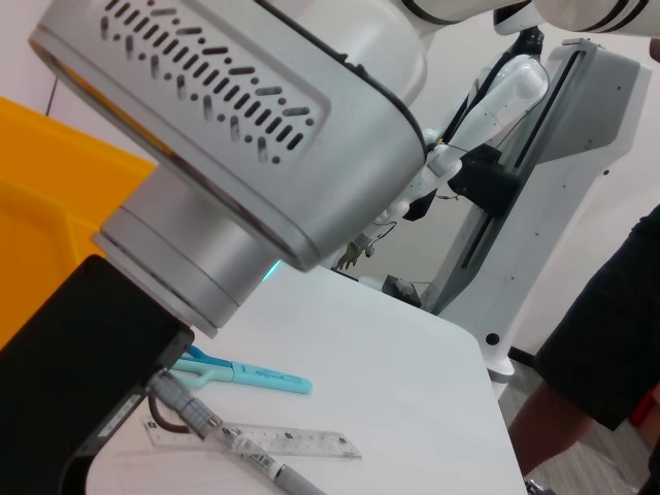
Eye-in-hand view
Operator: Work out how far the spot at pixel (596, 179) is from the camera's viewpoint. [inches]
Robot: Roughly 74.7 inches from the viewpoint.
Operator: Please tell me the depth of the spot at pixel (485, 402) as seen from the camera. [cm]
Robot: I'd estimate 62.2 centimetres.
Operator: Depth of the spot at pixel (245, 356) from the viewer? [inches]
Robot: It's roughly 20.2 inches from the lens.
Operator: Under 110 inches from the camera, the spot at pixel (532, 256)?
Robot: yes
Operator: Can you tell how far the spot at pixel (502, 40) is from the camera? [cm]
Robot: That's 243.1 centimetres.
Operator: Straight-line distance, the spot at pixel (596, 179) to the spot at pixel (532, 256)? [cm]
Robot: About 29.4 centimetres apart.
